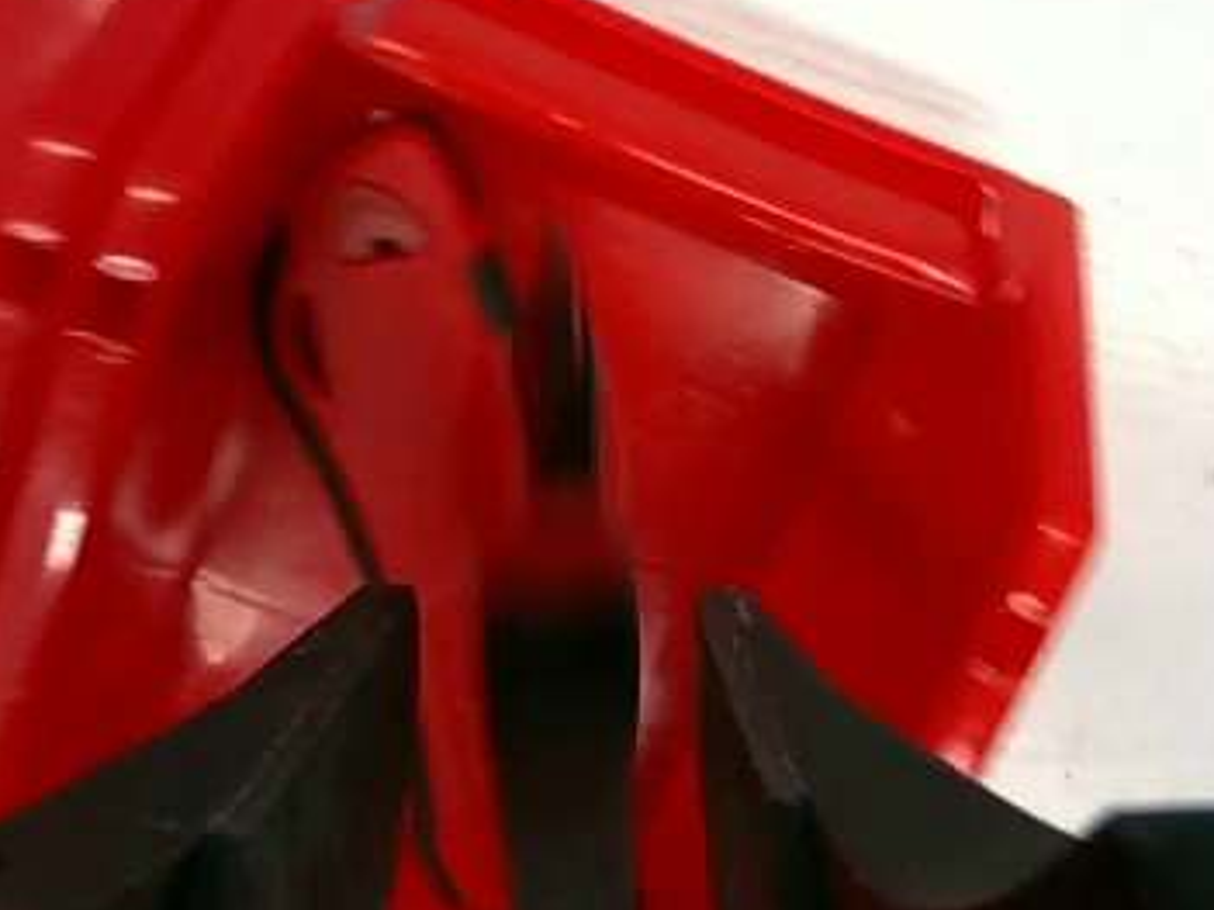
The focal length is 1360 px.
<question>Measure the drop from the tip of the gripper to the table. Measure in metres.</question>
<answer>Approx. 0.078 m</answer>
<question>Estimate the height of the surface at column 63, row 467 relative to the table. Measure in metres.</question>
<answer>Approx. 0.073 m</answer>
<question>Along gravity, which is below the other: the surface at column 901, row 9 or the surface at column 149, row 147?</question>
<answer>The surface at column 901, row 9</answer>
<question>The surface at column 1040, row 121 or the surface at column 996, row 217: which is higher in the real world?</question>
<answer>The surface at column 996, row 217</answer>
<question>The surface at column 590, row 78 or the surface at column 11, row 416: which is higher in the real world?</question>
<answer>The surface at column 11, row 416</answer>
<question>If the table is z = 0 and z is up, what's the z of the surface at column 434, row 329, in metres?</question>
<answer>Approx. 0.049 m</answer>
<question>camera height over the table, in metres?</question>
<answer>Approx. 0.219 m</answer>
